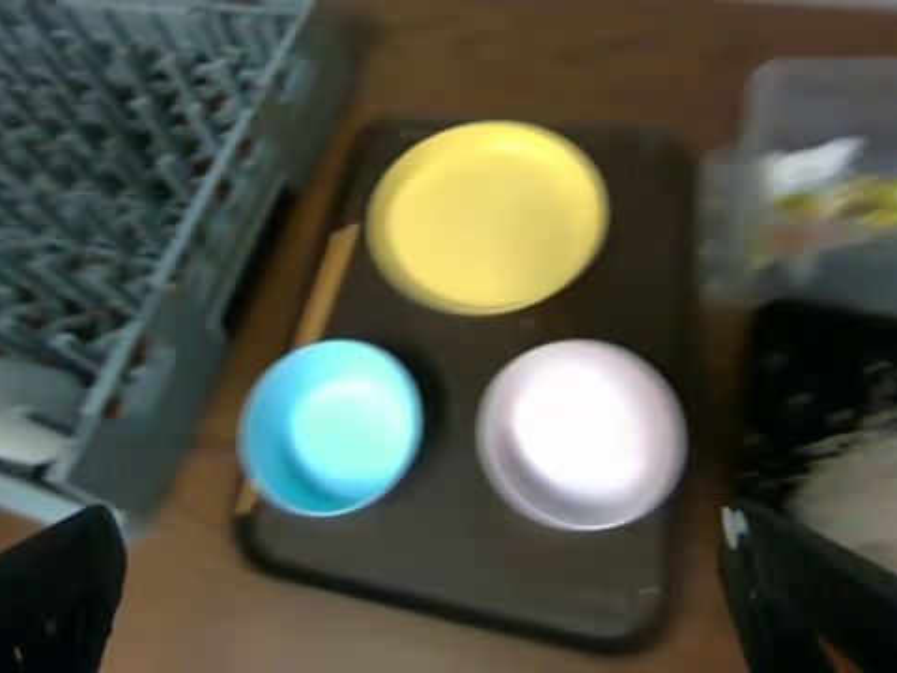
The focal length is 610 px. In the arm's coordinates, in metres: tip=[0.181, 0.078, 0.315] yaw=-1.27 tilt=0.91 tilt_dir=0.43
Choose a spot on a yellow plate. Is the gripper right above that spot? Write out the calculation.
Yellow plate: at (486, 202)
Where the gripper would land: (492, 621)
Offset right in the image ~ 0.013 m
Offset up in the image ~ 0.318 m
Image right, in the arm's axes = (cos(yaw), sin(yaw)) = (cos(-1.27), sin(-1.27)) = (0.296, -0.955)
Image up, in the arm's axes = (-sin(yaw), cos(yaw)) = (0.955, 0.296)
Move = offset right * image right + offset up * image up = 0.013 * (0.296, -0.955) + 0.318 * (0.955, 0.296) = (0.308, 0.082) m
New position = tip + move = (0.181, 0.078) + (0.308, 0.082) = (0.489, 0.160) m
Length of the move = sqrt(0.308**2 + 0.082**2) = 0.319 m
Lined up (within 0.02 m)? 0.319 >= 0.02, so no
